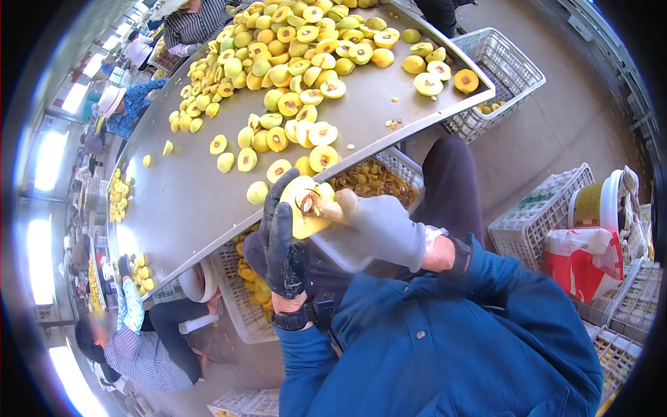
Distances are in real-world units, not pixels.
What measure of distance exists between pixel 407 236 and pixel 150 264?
1.128 metres

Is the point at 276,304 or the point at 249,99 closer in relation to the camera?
the point at 276,304

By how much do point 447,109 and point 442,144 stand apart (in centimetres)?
8.2

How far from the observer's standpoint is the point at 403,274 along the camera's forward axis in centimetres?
43.7

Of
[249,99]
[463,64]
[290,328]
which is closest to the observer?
[290,328]

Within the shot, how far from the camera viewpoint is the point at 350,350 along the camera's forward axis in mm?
270

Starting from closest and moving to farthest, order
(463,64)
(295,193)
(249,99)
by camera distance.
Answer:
(295,193), (463,64), (249,99)

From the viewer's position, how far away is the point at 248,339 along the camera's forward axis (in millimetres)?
687

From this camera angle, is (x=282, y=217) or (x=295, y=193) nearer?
(x=282, y=217)

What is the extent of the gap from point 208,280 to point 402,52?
112.0 centimetres

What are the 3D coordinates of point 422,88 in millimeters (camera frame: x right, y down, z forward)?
(187, -299, 416)

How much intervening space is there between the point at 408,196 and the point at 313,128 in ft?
1.430

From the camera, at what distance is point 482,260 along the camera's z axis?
0.242 m

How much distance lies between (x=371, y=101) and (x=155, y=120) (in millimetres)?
1175

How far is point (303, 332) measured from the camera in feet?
0.970

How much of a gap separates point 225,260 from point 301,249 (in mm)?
698

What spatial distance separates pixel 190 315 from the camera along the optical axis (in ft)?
2.567

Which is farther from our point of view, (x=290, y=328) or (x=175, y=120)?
(x=175, y=120)

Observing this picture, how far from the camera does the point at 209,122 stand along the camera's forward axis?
634mm

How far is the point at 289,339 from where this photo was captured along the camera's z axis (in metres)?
0.289

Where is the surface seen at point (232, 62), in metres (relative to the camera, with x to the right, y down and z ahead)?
(-0.378, -0.520, 0.516)

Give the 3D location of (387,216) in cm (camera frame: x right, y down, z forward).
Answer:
(5.2, 0.2, 25.0)

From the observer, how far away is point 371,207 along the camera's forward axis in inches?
9.75
